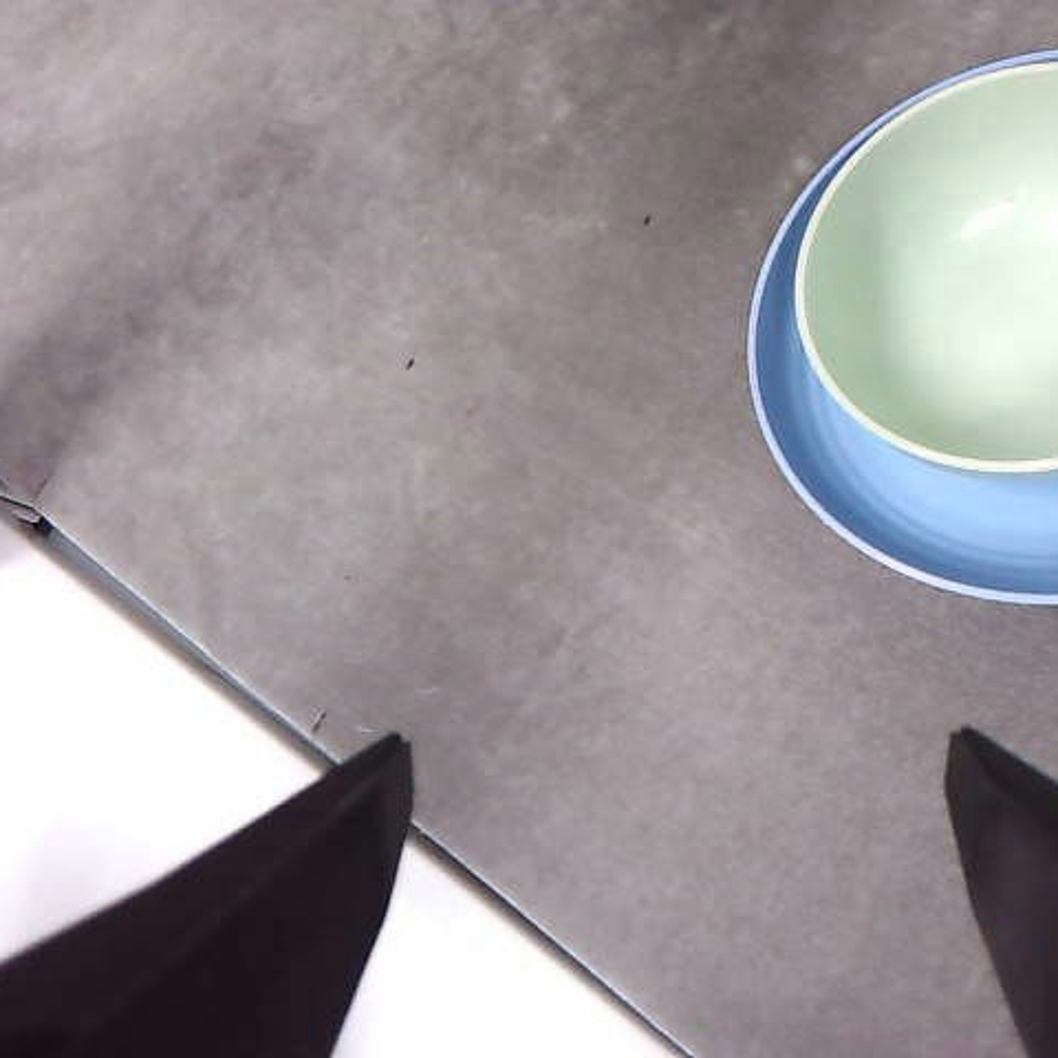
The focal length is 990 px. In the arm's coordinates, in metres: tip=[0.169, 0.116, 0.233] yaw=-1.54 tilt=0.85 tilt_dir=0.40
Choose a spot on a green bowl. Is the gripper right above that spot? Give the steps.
Green bowl: at (1041, 265)
Where the gripper would land: (937, 878)
Offset right in the picture ≈ 0.056 m
Offset up in the picture ≈ 0.205 m
Picture right, in the arm's axes = (cos(yaw), sin(yaw)) = (cos(-1.54), sin(-1.54)) = (0.031, -1.000)
Picture up, in the arm's axes = (-sin(yaw), cos(yaw)) = (1.000, 0.031)
Move = offset right × picture right + offset up × picture up = 0.056 × (0.031, -1.000) + 0.205 × (1.000, 0.031) = (0.207, -0.050) m
New position = tip + move = (0.169, 0.116) + (0.207, -0.050) = (0.376, 0.066) m
Distance to move = √(0.207² + (-0.050)²) = 0.213 m
Lined up (within 0.02 m)? 0.213 ≥ 0.02, so no
